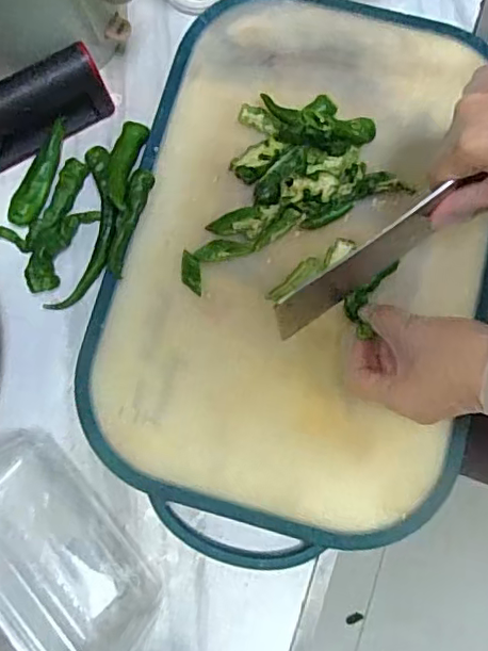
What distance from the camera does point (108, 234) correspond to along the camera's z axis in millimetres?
495

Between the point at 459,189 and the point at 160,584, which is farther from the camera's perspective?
the point at 160,584

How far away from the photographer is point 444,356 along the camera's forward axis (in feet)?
1.31

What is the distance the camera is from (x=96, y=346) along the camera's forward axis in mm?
488

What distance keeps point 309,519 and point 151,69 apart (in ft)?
1.32

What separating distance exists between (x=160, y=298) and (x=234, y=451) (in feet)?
0.43

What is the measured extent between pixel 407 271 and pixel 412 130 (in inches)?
4.71

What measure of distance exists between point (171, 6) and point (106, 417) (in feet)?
1.19

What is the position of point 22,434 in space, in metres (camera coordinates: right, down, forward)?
(-0.177, 0.084, 0.502)

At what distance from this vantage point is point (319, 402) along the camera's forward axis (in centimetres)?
48.5

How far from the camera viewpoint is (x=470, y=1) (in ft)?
1.77

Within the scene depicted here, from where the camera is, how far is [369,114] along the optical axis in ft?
1.65

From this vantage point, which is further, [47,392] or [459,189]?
[47,392]

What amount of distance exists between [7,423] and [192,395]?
15.1 centimetres

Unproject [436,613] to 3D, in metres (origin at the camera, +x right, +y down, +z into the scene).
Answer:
(0.399, 0.589, 1.362)

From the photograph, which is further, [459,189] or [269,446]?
[269,446]

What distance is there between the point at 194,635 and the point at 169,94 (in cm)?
43.5

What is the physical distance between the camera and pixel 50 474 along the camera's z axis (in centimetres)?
50.1

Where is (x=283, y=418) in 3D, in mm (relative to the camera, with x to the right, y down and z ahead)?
(31, 69, 486)

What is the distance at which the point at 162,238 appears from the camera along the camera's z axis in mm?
486

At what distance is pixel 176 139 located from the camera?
0.50 m
